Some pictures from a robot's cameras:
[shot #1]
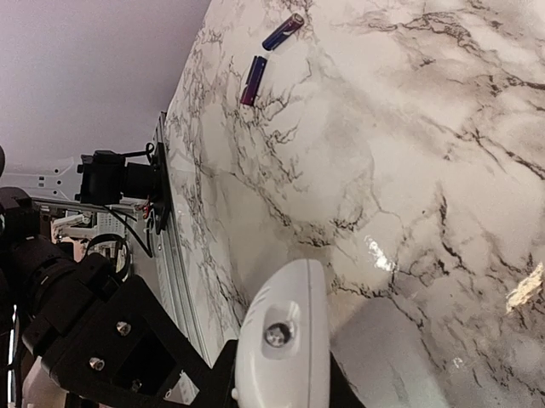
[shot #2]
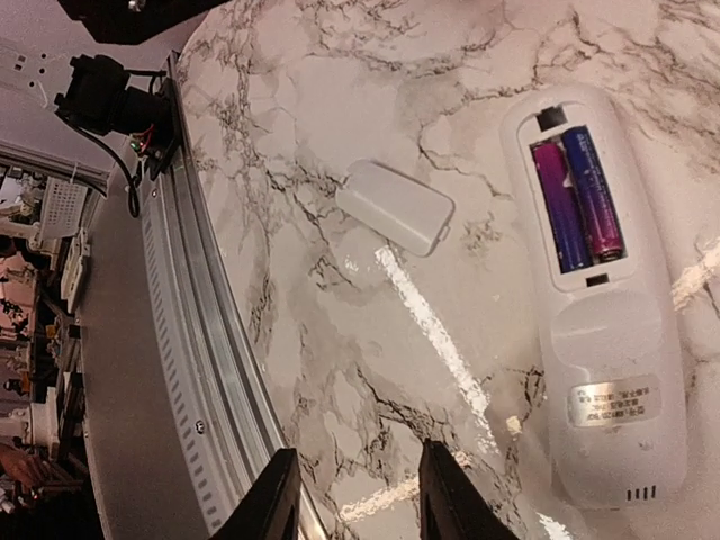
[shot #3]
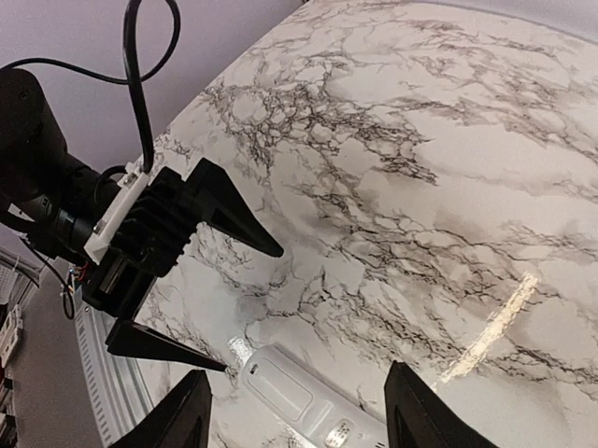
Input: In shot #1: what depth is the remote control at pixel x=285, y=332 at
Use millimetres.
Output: 56
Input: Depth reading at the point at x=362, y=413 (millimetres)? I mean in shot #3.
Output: 205
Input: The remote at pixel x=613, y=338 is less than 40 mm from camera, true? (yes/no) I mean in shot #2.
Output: no
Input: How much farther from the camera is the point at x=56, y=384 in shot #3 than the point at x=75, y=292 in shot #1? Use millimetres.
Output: 302
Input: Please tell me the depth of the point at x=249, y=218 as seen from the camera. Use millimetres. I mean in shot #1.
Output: 217
